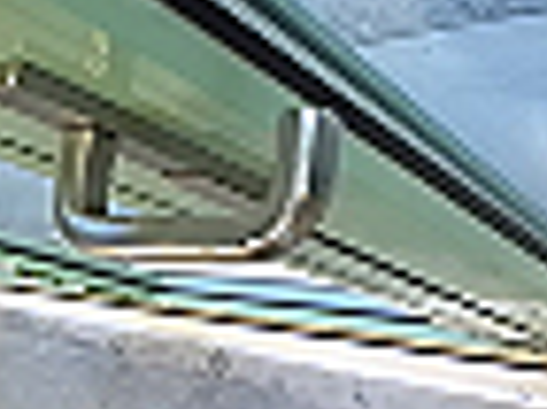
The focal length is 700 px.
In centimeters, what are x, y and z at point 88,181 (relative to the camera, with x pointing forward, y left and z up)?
(28.8, 7.8, 1.0)

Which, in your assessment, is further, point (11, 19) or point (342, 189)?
point (342, 189)

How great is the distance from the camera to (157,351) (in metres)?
1.69

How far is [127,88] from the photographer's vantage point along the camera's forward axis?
28.3 cm

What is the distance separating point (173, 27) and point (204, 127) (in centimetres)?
8.3

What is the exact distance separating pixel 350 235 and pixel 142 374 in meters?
1.26

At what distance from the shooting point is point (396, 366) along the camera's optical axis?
1352 millimetres

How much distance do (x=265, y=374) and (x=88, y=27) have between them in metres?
1.33

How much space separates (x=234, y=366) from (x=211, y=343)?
0.286 ft

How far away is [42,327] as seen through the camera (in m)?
1.96

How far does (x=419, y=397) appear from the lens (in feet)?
4.30

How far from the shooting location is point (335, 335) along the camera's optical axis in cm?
141.6

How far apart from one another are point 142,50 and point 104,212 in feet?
0.24

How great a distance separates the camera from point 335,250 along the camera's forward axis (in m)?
0.62

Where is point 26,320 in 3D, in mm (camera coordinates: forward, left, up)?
(2008, 742, -350)

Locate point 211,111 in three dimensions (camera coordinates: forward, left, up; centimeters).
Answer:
(30.7, 2.8, 4.1)

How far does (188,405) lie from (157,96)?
140.4 centimetres

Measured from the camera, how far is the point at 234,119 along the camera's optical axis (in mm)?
315

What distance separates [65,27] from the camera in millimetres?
238
